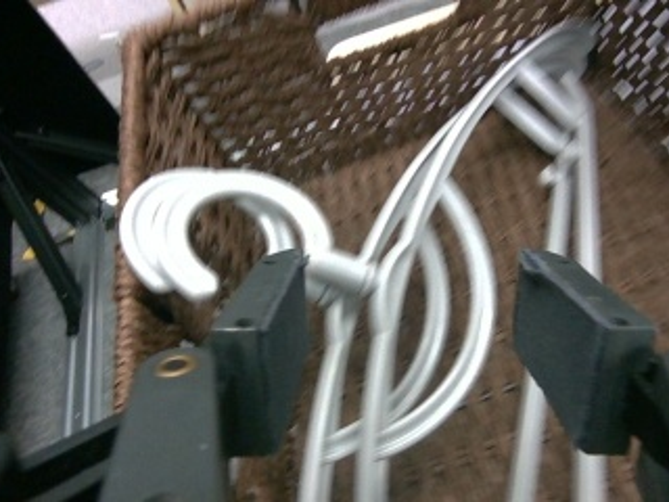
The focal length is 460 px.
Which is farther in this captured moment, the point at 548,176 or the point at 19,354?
the point at 19,354

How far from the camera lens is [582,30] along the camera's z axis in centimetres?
25.5

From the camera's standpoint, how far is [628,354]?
6.8cm

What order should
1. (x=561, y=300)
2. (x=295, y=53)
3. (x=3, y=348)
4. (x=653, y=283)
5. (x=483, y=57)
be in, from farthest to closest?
1. (x=3, y=348)
2. (x=483, y=57)
3. (x=295, y=53)
4. (x=653, y=283)
5. (x=561, y=300)

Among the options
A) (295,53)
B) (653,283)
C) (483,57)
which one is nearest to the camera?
(653,283)

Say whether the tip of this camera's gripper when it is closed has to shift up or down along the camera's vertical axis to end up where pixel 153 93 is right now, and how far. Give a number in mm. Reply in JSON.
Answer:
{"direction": "up", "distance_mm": 83}

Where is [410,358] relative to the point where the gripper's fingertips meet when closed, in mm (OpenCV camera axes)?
(19, 47, 114)

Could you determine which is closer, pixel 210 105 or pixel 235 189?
pixel 235 189

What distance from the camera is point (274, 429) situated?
3.12 inches

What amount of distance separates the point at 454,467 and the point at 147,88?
224 millimetres

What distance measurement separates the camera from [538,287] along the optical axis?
0.089m

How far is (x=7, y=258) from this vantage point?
3.696ft

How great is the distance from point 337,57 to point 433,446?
210mm

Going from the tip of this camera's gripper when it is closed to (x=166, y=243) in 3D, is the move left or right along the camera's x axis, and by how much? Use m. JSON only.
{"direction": "left", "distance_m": 0.077}

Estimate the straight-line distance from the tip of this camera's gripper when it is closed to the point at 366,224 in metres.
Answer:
0.163

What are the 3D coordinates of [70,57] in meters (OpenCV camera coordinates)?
(-0.555, -0.409, 1.006)

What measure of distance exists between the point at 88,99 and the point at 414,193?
1.119m

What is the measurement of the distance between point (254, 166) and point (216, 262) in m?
0.102

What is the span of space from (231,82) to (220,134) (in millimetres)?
35

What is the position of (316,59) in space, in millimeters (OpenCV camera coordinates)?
(-9, -106, 253)

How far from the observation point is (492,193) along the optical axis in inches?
10.33

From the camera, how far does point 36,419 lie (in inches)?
39.74

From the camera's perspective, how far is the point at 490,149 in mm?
279

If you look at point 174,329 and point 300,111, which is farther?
point 300,111

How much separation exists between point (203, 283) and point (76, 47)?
2.161 metres

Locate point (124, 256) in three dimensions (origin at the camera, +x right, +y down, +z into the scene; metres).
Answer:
(-0.070, 0.002, 0.159)

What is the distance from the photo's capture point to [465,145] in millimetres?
285
